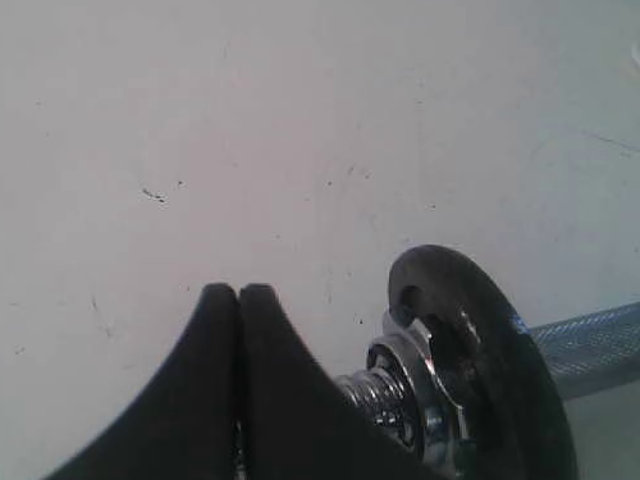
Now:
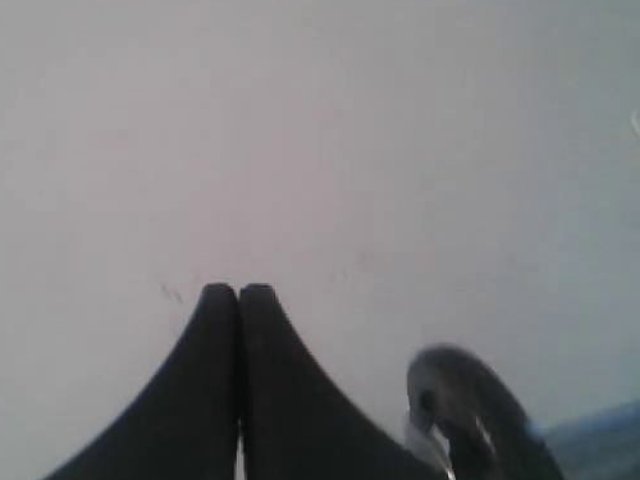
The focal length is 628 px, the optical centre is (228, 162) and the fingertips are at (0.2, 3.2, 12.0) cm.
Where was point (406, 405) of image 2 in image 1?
[386, 303]
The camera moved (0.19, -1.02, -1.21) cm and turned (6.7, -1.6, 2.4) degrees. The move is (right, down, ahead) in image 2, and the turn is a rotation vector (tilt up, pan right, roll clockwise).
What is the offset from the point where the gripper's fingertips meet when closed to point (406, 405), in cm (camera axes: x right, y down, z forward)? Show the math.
In image 1: (386, 303)
Lens distortion: too large to triangulate
Depth ~ 26.7 cm
Right of the camera = (x - centre x) * depth / focal length = (406 - 228) * 26.7 / 628 = 7.6 cm
Down from the camera = (y - centre y) * depth / focal length = (405 - 162) * 26.7 / 628 = 10.3 cm
Offset = (right, down, depth) - fingertips = (7.6, 10.3, 26.7) - (0.2, 3.2, 12.0) = (7.4, 7.1, 14.7) cm
Is that point where the fingertips would close? no
